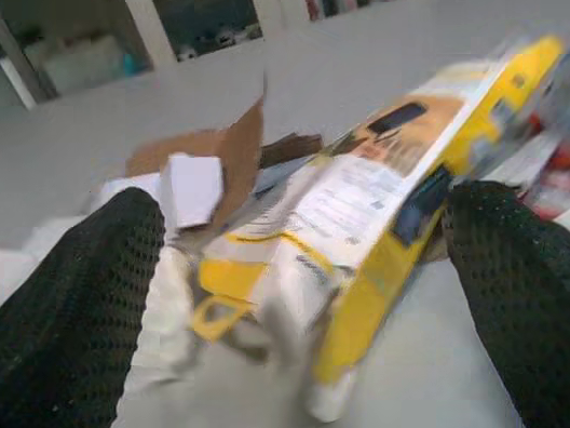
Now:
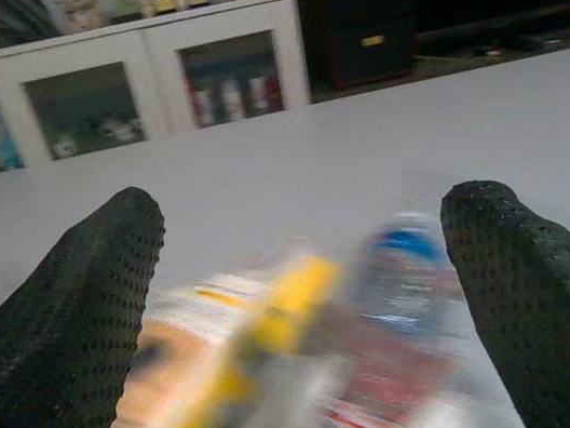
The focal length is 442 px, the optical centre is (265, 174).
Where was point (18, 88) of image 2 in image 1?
out of view
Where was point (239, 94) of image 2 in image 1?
out of view
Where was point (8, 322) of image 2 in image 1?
on the gripper
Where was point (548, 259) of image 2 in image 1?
on the gripper
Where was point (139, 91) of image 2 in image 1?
out of view
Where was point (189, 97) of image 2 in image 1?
out of view
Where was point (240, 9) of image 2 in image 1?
out of view
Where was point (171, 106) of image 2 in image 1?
[287, 7]
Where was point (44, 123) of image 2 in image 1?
[172, 33]
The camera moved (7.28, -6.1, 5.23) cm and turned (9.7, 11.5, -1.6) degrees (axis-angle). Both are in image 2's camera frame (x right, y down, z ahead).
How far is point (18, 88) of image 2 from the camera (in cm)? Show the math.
Same point in image 1: out of view, so can't triangulate
Estimated depth ≈ 100.8 cm
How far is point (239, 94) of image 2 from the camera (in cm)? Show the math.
Same point in image 1: out of view, so can't triangulate
Estimated depth ≈ 116.5 cm
